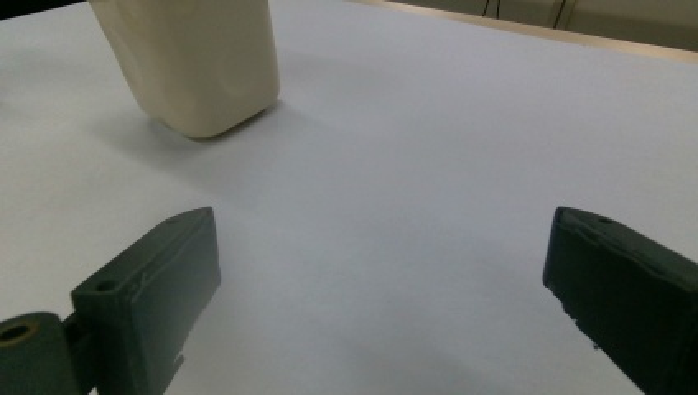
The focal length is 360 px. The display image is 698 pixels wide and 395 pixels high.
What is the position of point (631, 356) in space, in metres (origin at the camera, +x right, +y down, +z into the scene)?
(0.056, 0.031, 0.070)

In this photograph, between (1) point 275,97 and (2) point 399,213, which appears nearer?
(2) point 399,213

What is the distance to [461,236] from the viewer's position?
16.8cm

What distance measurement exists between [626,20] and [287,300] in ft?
4.97

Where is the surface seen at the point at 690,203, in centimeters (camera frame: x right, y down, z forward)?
(17.4, 0.3, 18.1)

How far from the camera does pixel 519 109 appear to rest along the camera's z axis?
0.25m

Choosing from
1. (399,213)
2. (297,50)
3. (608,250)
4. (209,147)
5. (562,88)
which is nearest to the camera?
(608,250)

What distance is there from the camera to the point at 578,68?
11.75 inches

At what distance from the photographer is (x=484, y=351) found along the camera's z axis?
128 mm

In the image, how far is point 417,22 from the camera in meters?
0.39

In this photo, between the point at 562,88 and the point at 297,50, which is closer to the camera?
the point at 562,88

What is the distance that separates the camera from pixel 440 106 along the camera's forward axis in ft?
0.84

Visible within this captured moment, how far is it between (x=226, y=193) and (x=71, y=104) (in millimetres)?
181

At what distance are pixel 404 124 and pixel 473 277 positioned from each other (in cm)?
12.4

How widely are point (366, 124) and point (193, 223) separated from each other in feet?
0.59

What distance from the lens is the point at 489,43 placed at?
1.123 feet

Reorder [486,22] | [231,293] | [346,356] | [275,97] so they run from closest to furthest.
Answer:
[346,356] → [231,293] → [275,97] → [486,22]

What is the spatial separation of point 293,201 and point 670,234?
181 millimetres

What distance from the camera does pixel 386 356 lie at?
128 mm

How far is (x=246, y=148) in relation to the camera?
0.23 meters

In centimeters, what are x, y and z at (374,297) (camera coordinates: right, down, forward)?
(1.1, 4.1, 14.6)

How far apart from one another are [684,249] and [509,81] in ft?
0.56
